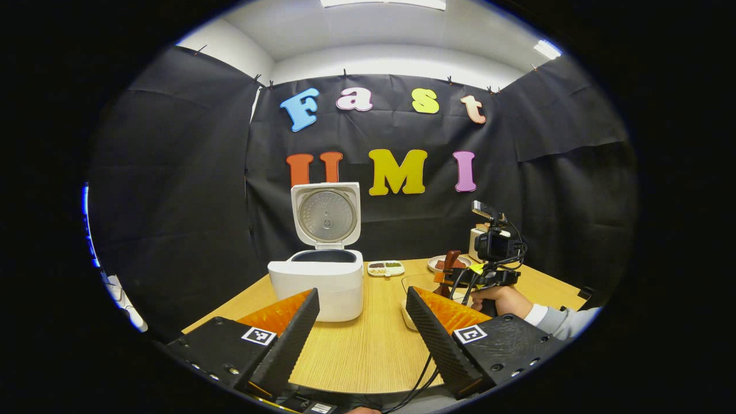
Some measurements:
What's the distance from my viewpoint to the spot at pixel 386,83?
=> Roughly 90.0 cm from the viewpoint.
Guess how far the open rice cooker at 322,277 is from the lens.
=> Its depth is about 32.4 cm.
i need the depth for the spot at pixel 278,207
=> Roughly 91.9 cm from the viewpoint.
